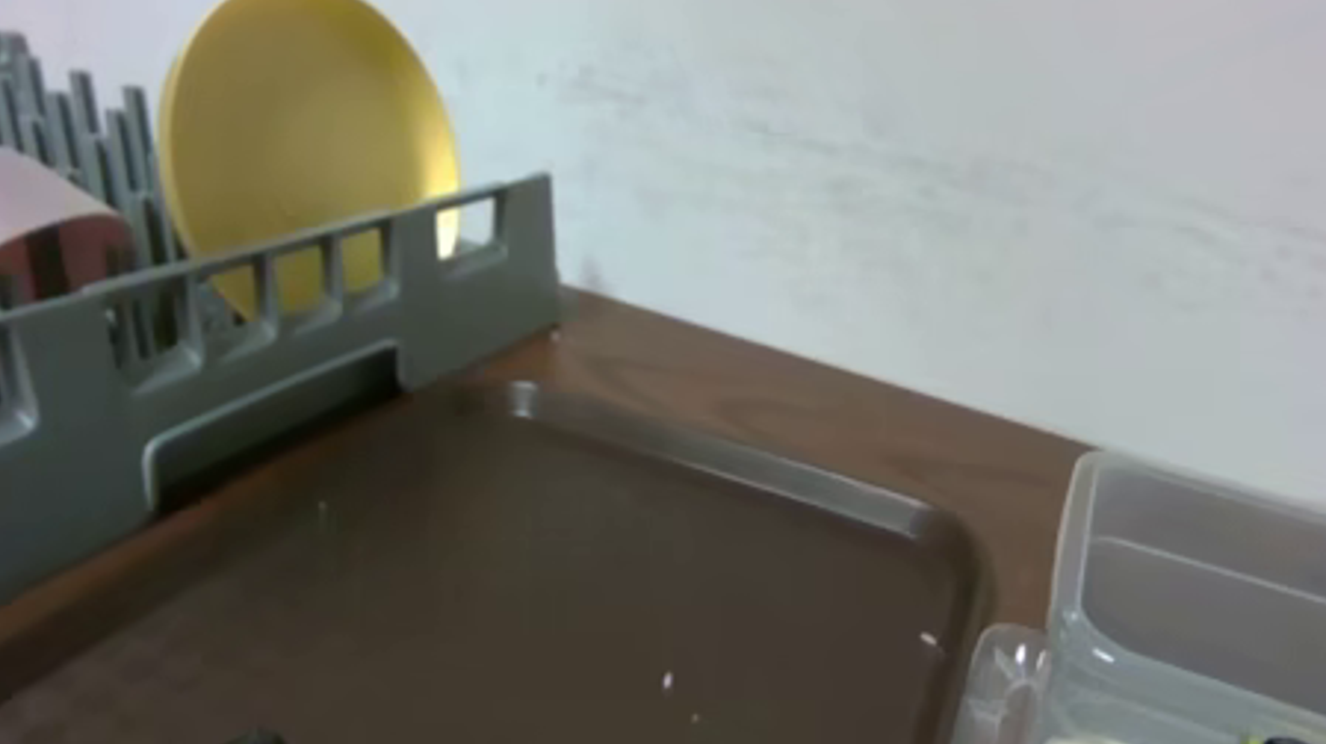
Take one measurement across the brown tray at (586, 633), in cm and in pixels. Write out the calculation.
Real span ≈ 32.6 cm
Edges: (19, 693), (955, 693)
Span in the image = 955 - 19 = 936 px
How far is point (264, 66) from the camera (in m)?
0.451
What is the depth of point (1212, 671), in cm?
37.1
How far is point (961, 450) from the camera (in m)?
0.576
